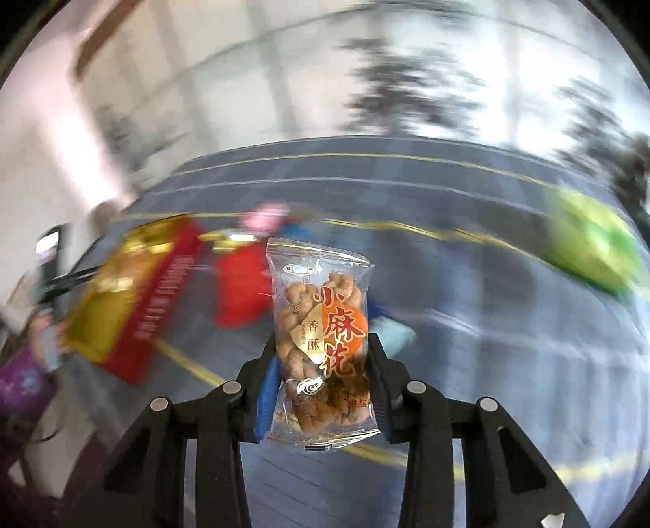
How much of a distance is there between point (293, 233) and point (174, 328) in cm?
17.0

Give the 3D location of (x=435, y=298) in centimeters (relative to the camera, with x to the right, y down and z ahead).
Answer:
(9.4, 1.9, 19.7)

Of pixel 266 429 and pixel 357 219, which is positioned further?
pixel 357 219

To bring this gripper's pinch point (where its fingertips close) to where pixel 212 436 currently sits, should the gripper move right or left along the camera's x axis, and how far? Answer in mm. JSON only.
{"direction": "left", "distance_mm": 32}

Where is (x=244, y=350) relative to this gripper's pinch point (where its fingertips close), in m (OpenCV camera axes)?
(-0.070, 0.029, 0.075)

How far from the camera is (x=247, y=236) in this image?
0.296 m

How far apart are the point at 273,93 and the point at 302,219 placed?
3.326 feet

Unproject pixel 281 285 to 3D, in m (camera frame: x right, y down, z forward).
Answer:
(-0.021, 0.005, 0.122)

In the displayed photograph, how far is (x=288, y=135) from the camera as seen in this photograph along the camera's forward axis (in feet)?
3.493

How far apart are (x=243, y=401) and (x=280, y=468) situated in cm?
10.9

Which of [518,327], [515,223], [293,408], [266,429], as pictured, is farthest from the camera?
[515,223]

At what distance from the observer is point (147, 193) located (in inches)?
25.36

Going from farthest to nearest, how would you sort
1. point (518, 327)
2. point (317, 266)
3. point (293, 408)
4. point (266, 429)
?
point (518, 327)
point (317, 266)
point (293, 408)
point (266, 429)

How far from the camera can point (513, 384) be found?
13.2cm

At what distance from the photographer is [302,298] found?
11.7cm

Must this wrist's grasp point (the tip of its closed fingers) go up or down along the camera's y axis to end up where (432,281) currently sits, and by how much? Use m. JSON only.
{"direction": "up", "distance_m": 0.031}

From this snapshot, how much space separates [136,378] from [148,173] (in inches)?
80.52

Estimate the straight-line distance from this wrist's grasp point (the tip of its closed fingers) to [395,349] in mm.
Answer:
74

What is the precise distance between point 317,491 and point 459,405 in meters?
0.119

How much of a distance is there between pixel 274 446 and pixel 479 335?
17.4 cm

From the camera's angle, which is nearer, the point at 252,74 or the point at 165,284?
the point at 165,284

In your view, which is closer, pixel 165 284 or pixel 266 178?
pixel 165 284

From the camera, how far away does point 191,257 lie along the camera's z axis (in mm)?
306

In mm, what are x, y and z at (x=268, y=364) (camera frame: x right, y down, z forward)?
(-22, 35, 92)

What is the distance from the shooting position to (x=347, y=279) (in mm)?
124

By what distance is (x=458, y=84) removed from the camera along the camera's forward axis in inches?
24.06

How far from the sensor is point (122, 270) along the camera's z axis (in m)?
0.318
